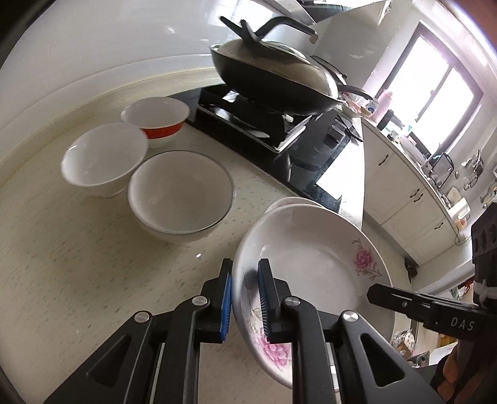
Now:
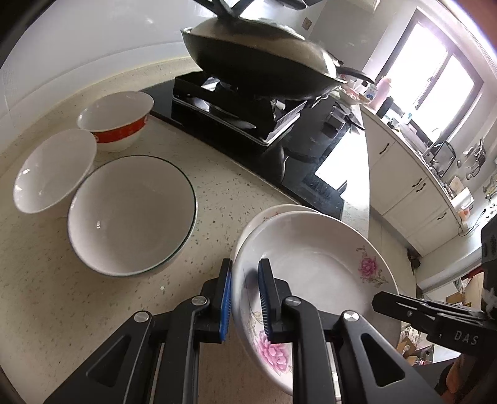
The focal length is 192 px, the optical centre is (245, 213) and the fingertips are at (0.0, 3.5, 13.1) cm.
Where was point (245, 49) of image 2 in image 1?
[263, 72]
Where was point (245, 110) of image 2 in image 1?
[261, 122]
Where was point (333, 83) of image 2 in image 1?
[335, 102]
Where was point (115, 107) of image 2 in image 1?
[155, 110]
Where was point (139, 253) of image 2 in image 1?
[181, 227]
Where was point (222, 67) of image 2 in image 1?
[242, 83]
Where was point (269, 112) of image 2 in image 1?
[281, 124]
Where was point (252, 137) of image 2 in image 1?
[266, 145]
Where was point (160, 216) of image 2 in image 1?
[198, 200]
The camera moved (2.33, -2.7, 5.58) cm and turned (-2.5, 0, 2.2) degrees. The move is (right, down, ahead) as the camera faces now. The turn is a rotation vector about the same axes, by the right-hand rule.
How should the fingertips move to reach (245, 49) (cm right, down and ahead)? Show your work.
Same point in image 1: (263, 72)
Lens distortion: too large to triangulate
Depth ≈ 16.2 cm
Right of the camera ≈ 0.0 cm
Down from the camera ≈ -19.1 cm
From the fingertips = (right, down, depth) − fingertips = (0.0, -19.1, 16.2) − (0.0, 3.5, 13.1) = (0.0, -22.6, 3.1) cm
Would closing now pinch that exact spot? no
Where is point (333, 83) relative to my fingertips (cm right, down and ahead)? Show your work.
Same point in image 1: (335, 102)
Lens distortion: too large to triangulate
Depth ≈ 20.3 cm
Right of the camera ≈ 12.5 cm
Down from the camera ≈ -18.4 cm
From the fingertips = (right, down, depth) − fingertips = (12.5, -18.4, 20.3) − (0.0, 3.5, 13.1) = (12.5, -21.9, 7.2) cm
Would closing now pinch that exact spot? no
